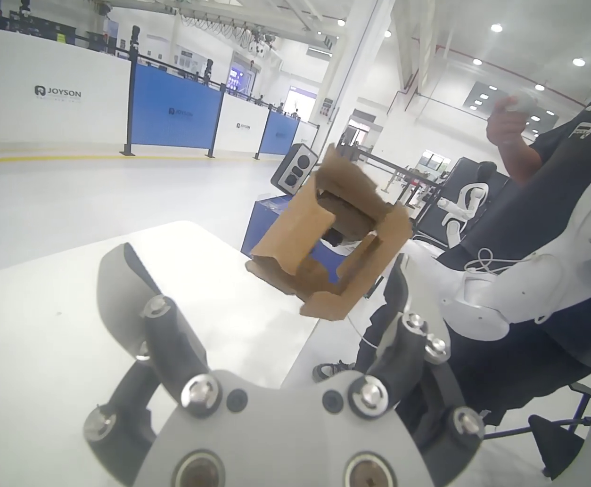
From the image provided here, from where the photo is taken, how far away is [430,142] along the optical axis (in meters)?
6.529

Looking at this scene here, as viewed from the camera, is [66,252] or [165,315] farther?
[66,252]

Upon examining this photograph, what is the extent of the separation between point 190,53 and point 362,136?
526.3 centimetres

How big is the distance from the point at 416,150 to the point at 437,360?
8.081 metres

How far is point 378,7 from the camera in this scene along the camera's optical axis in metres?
4.653

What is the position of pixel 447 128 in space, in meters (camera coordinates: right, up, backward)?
(4.270, 3.210, -6.253)

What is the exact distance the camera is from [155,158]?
3135 millimetres

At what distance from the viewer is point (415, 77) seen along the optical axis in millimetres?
6523

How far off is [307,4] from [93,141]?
5.058 metres

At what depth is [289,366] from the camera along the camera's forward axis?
0.486m

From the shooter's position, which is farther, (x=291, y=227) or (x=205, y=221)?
(x=205, y=221)

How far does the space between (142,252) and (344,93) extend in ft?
20.979

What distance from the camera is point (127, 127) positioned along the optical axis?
2739 mm

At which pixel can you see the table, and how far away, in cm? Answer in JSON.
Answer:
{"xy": [50, 303], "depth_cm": 39.5}

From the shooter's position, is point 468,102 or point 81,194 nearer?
point 81,194

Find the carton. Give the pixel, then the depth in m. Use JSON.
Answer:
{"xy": [296, 232], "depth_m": 0.132}

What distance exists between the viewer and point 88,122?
2.376 metres

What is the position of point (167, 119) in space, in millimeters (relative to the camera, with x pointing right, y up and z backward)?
(-1835, 1777, -3085)

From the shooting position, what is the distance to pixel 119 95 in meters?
2.477
